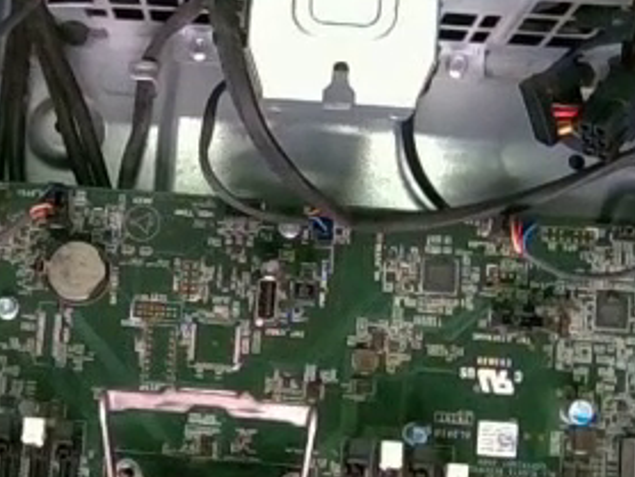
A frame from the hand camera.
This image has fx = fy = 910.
distance from the surface at (236, 231) to the cover near (209, 405): 2.4 inches
dist the surface at (279, 37) to the surface at (439, 259): 4.3 inches
the cover near (209, 405) camera distance: 11.8 inches
the surface at (19, 272) or the surface at (279, 37) in front: the surface at (279, 37)
the surface at (236, 231) depth estimate: 12.2 inches
distance the surface at (19, 272) to the surface at (457, 122): 6.5 inches
d(the surface at (108, 33), the surface at (129, 213)): 2.8 inches
